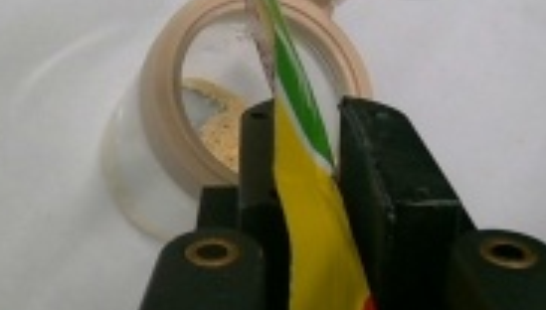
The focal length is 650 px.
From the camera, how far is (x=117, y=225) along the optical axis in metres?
0.28

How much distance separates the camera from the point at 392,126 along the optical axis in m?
0.10

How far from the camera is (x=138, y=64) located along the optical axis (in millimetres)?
299

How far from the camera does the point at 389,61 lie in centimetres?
35.7

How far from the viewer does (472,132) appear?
0.37 meters

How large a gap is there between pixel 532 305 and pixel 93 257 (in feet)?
0.75

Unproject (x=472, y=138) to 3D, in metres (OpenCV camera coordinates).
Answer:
(0.112, -0.009, 0.367)

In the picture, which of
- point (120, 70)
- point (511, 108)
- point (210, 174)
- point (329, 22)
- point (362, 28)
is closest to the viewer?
point (210, 174)

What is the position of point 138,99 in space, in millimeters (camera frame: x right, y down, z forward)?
(-44, -18, 209)

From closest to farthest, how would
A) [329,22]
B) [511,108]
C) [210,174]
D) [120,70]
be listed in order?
[210,174]
[329,22]
[120,70]
[511,108]

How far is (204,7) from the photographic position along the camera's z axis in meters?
0.21

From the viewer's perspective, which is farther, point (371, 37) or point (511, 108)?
point (511, 108)

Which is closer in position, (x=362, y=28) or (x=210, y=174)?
(x=210, y=174)

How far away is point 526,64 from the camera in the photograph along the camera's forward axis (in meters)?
0.40

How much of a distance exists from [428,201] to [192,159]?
12.7 centimetres

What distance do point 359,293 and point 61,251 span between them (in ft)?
0.68

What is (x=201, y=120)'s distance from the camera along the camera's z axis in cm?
30.2

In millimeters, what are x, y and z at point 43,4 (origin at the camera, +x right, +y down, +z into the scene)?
(-104, -68, 288)

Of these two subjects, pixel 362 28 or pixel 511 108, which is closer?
pixel 362 28

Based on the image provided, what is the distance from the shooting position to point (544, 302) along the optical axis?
0.07m

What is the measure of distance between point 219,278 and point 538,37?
38.6 cm

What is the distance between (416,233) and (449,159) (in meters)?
0.29
